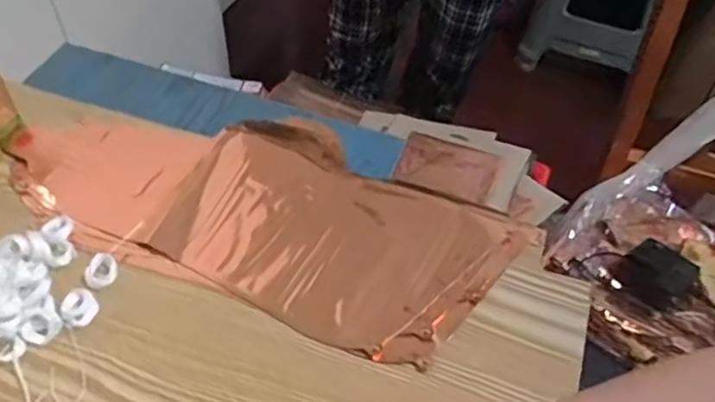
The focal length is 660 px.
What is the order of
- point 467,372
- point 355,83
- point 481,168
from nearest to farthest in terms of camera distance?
1. point 467,372
2. point 481,168
3. point 355,83

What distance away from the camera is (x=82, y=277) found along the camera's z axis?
51.5 centimetres

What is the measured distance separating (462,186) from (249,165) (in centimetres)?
32.9

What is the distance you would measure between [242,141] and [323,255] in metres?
0.150

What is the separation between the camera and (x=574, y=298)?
52.1cm

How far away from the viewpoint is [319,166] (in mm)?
620

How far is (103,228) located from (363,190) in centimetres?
22.7

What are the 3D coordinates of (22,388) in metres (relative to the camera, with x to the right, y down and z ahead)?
(-0.233, 0.131, 0.459)

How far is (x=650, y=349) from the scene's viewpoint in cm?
84.5

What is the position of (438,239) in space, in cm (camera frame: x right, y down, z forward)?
(6.8, 3.3, 56.0)

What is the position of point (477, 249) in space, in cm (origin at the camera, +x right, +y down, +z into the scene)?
(10.0, 4.1, 55.0)

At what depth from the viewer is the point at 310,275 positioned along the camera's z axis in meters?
0.528

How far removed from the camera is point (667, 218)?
0.989m

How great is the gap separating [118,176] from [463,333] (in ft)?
1.085

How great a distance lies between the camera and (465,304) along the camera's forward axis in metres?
0.517

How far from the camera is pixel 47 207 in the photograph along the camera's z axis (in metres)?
0.566

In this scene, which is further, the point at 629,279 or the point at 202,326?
the point at 629,279

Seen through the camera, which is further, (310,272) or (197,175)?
(197,175)

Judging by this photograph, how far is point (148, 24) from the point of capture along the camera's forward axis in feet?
4.991

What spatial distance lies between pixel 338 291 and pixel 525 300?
5.79 inches

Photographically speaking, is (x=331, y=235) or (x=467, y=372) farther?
(x=331, y=235)

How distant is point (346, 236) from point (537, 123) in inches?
39.90

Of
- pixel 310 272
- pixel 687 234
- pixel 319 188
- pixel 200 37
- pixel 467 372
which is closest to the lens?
pixel 467 372
